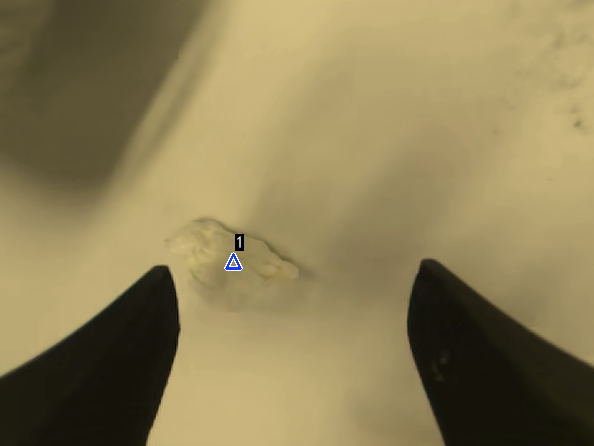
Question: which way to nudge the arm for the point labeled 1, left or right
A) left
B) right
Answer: A

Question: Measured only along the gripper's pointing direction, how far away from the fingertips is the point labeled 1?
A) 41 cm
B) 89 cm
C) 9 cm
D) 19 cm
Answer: C

